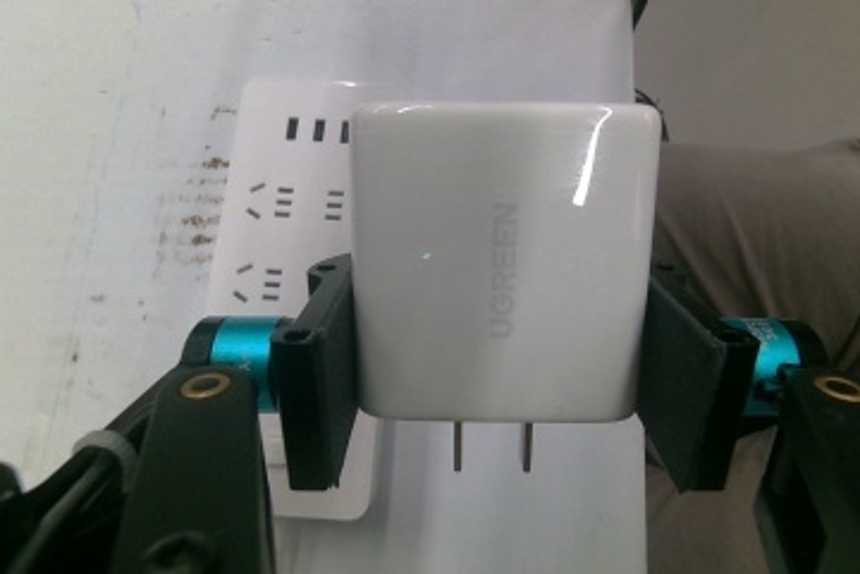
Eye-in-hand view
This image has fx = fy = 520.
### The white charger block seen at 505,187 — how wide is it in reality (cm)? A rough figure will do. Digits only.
5

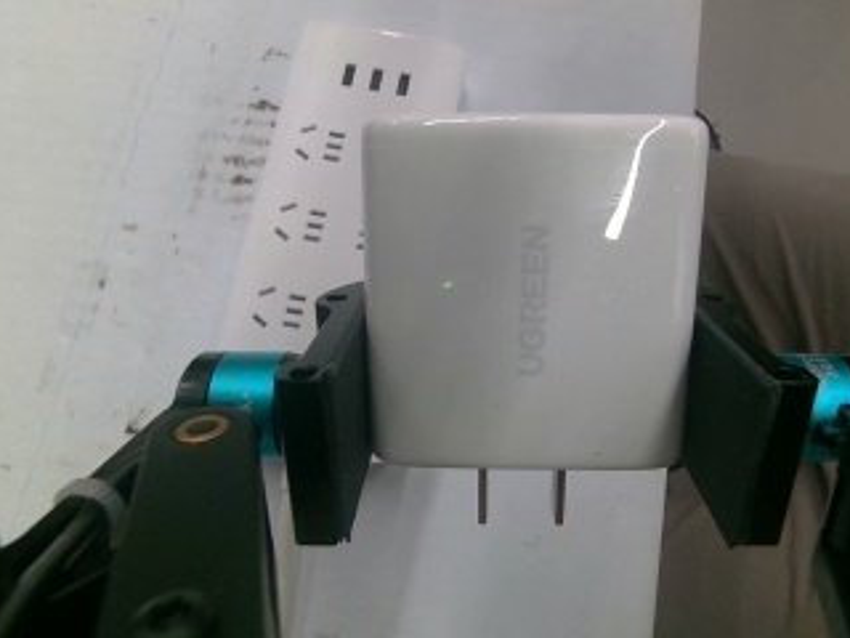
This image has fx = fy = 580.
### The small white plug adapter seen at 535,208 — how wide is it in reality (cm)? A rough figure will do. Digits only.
5

